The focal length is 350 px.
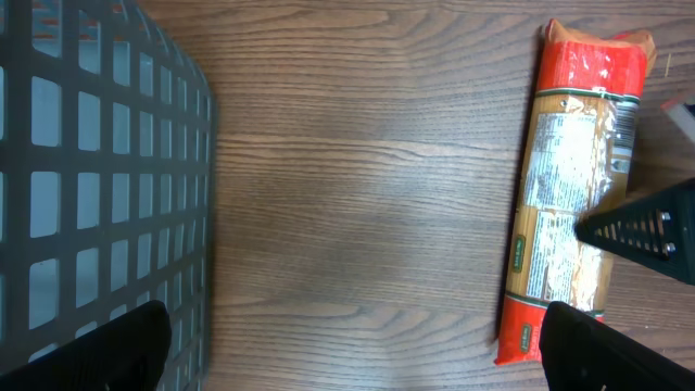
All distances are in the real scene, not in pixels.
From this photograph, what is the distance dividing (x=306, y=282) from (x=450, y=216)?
0.512 ft

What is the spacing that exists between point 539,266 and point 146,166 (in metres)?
0.315

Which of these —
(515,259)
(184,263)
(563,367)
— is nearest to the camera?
(563,367)

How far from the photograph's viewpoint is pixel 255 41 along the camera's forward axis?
0.348 meters

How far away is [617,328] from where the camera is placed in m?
0.330

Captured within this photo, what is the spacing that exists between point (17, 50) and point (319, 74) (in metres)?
0.239

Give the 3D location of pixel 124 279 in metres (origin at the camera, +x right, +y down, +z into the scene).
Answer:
(-0.136, 0.050, 0.211)

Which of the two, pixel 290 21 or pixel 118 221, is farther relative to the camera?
pixel 290 21

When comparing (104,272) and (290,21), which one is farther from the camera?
(290,21)

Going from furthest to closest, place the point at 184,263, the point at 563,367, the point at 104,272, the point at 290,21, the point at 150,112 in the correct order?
1. the point at 290,21
2. the point at 184,263
3. the point at 150,112
4. the point at 104,272
5. the point at 563,367

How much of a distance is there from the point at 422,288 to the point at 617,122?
0.221 meters

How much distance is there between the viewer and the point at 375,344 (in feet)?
1.155

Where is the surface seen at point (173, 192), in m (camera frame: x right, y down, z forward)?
(-0.136, -0.003, 0.271)

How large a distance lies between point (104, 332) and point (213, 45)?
1.126 ft

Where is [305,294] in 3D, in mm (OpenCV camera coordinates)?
(-44, 99, 356)

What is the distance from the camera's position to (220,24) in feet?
1.150

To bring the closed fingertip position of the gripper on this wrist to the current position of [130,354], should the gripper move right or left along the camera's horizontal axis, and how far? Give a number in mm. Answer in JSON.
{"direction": "left", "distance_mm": 49}

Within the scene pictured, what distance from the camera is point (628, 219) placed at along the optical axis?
0.841ft

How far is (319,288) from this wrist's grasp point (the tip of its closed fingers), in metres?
0.267

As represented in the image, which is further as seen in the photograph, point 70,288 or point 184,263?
point 184,263

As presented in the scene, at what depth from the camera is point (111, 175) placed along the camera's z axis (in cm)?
19.6

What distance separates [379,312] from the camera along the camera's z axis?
13.79 inches

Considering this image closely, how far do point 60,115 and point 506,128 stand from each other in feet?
1.080

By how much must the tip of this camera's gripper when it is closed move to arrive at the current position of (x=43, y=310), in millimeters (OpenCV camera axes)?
(-133, 16, 58)

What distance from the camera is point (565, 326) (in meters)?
0.080

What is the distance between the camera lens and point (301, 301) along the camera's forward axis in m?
0.357

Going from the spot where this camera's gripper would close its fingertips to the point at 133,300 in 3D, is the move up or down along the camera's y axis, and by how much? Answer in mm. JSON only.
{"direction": "down", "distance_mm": 32}
